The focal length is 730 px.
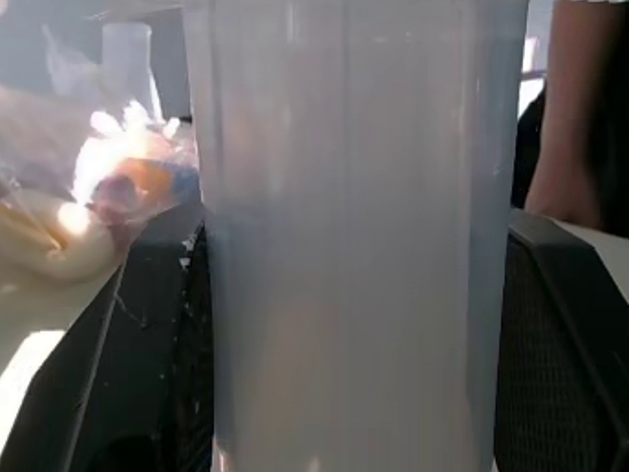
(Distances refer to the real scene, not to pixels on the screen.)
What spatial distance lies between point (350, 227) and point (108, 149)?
455mm

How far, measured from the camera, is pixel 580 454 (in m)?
0.066

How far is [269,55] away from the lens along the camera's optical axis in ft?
0.230

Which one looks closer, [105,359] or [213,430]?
[105,359]

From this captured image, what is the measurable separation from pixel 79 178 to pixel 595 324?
1.474ft

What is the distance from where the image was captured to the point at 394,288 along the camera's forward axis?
0.253 feet

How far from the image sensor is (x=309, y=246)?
0.250ft

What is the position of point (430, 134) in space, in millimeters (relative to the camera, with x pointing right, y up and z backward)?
(12, 10, -72)

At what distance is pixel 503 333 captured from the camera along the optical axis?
8.4 cm

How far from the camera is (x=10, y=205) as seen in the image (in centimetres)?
45.1

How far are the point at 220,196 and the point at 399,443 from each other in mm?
34

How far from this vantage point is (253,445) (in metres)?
0.086

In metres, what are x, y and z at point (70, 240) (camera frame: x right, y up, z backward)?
(-0.154, -0.003, -0.449)

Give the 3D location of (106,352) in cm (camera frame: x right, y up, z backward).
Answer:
(-1.9, -1.0, -6.5)

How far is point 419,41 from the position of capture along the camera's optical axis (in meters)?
0.069

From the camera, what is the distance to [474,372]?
3.25 inches

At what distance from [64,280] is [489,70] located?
422 millimetres
